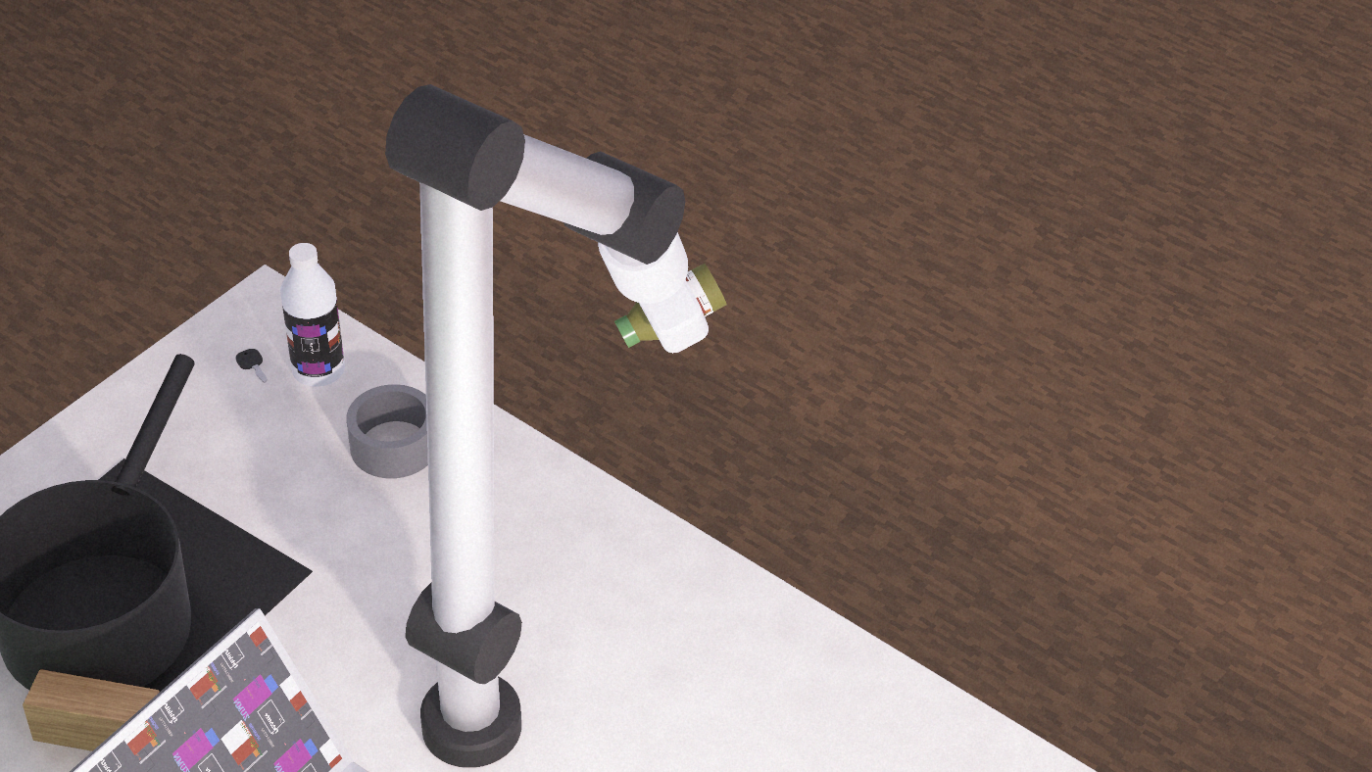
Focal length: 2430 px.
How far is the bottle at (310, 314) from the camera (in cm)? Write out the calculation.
Physical size: about 5.8 cm
Opposite edges: (284, 318), (337, 311)
Apparent size = sqrt((337 - 284)^2 + (318 - 311)^2) = 53 px
Distance from the camera = focal length * physical size / apparent size = 2430 * 5.8 / 53 = 265.9 cm
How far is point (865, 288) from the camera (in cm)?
412.2
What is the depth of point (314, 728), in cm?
233.6
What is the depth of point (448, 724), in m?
2.370
